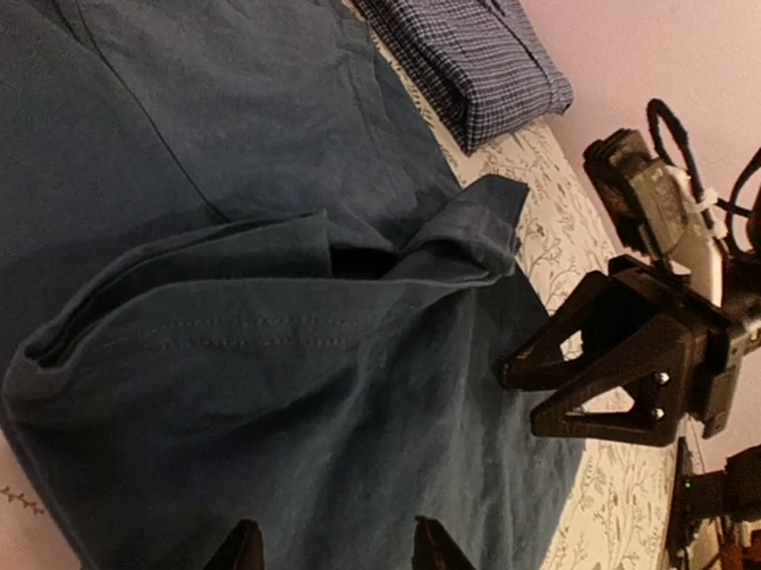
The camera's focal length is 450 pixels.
what in-plane offset gets the end effector aligned with the dark navy T-shirt at (249, 396) in the wrist cam view 1.0 inches to the left, 0.3 inches up
Align with the checked shirt at (473, 60): left or right? Right
How much further along its pointing direction must the tool tip go to reach the level of the checked shirt at (473, 60)? 11.2 inches
Along the gripper's pointing direction, how far is the fingertip plane from the dark navy T-shirt at (249, 396)? 1.7 inches
In the eye-in-hand camera, how far vertically is the checked shirt at (473, 60) from the gripper's approach line? 5.2 inches up
